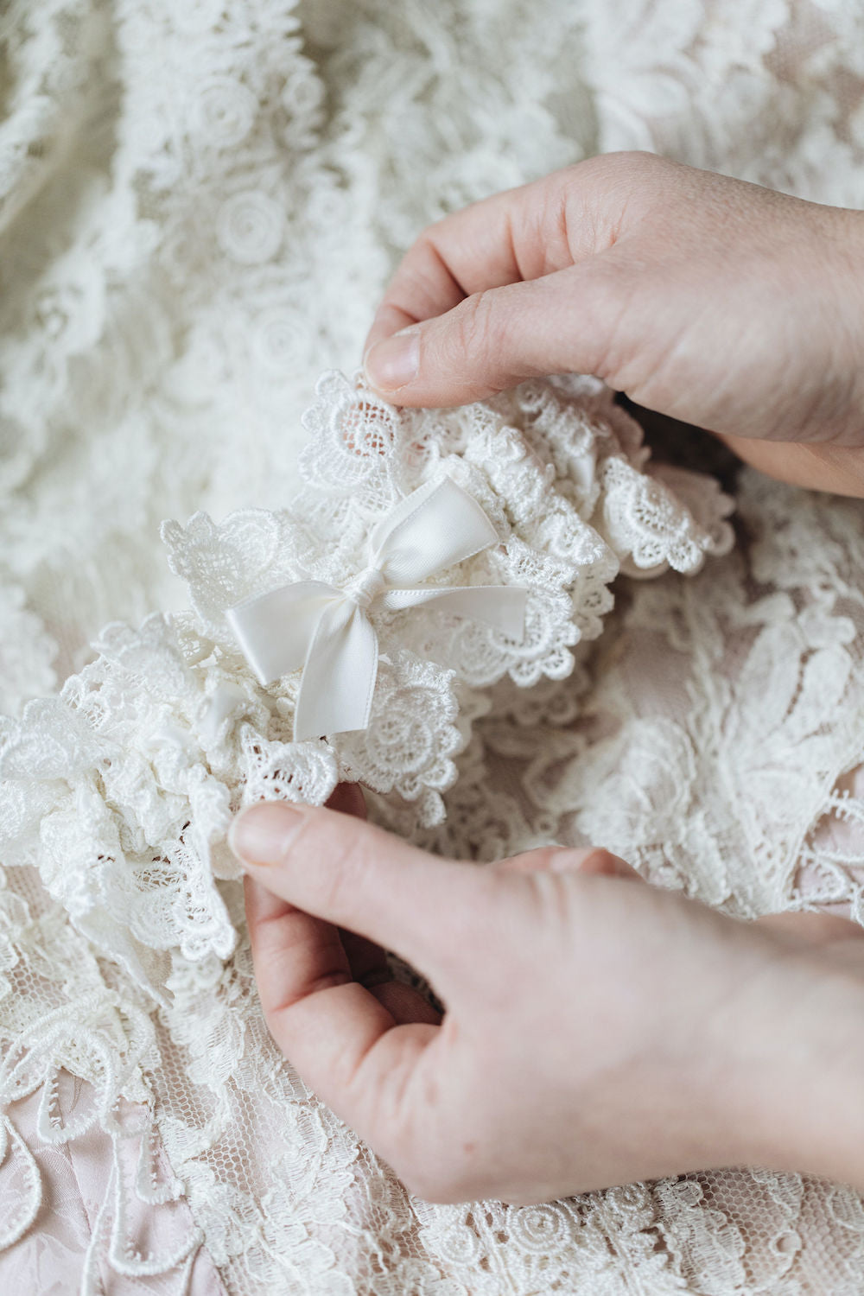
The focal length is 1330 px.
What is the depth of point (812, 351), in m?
0.259
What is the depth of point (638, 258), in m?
0.264
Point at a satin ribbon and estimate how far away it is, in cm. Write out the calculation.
Location: (346, 619)
Edge pixels: (261, 682), (488, 521)
Apparent size = sqrt((488 - 261)^2 + (682 - 521)^2) = 278 px
Real size ≈ 5.4 cm
Depth = focal length * real size / apparent size = 1330 * 5.4 / 278 = 25.8 cm
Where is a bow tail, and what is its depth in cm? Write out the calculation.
Location: (337, 674)
Edge pixels: (320, 736), (354, 604)
Apparent size = sqrt((354 - 320)^2 + (736 - 604)^2) = 136 px
Real size ≈ 2.6 cm
Depth = focal length * real size / apparent size = 1330 * 2.6 / 136 = 25.4 cm
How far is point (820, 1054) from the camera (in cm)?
21.5
